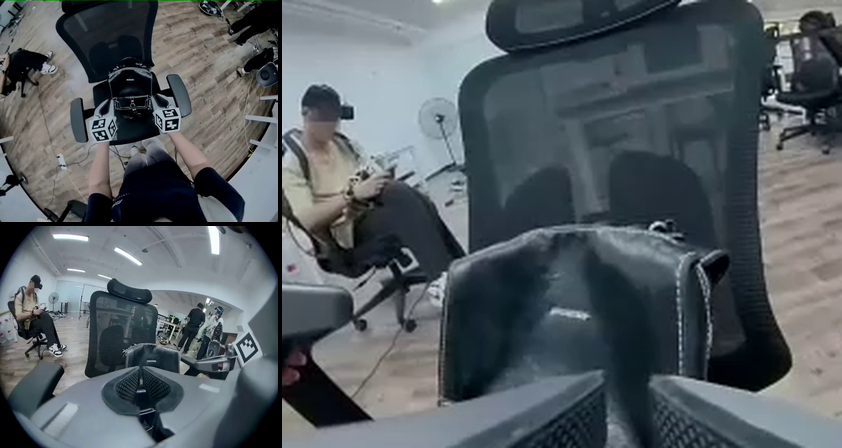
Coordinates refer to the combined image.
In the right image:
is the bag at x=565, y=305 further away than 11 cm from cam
Yes.
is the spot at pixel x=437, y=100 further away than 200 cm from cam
Yes.
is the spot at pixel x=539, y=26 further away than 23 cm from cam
Yes.
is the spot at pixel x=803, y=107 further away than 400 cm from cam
No.
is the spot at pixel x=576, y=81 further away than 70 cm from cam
No.
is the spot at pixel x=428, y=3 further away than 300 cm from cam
Yes.
